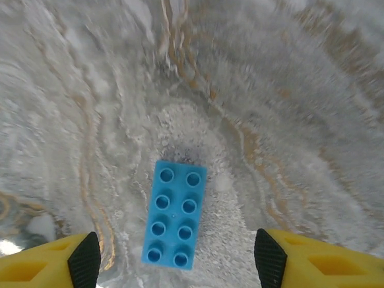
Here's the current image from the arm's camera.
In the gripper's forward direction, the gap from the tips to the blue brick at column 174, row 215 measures 5 centimeters.
